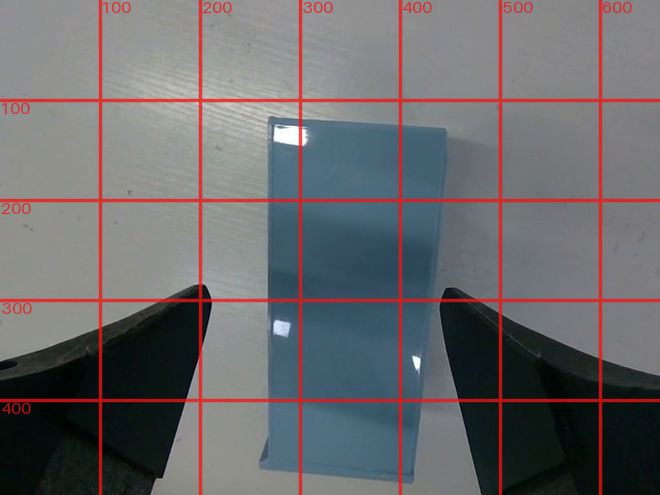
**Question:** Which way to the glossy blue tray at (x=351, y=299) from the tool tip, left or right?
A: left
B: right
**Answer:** B: right

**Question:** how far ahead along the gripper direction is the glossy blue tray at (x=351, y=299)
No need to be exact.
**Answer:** 13 millimeters

